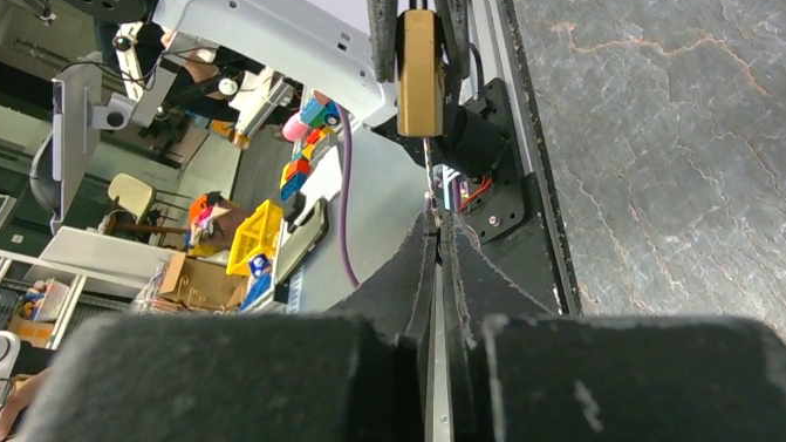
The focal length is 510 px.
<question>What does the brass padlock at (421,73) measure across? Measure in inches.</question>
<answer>0.4 inches</answer>
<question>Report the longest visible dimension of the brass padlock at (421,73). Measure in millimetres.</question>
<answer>31 millimetres</answer>
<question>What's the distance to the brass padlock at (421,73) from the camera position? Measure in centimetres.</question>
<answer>12.6 centimetres</answer>
